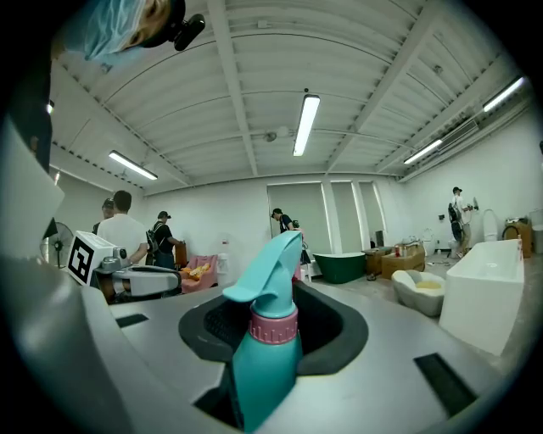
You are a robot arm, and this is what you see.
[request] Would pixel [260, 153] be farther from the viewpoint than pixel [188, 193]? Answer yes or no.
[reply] No
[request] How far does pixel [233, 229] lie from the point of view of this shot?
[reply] 3.22 m
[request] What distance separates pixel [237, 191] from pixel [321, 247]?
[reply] 2.77 m
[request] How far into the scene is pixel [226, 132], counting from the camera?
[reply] 1.93 m
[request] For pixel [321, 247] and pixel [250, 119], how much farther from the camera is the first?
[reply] 1.58 m
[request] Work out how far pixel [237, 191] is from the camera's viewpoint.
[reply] 3.40 m
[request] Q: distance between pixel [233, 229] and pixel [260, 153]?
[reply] 1.97 m
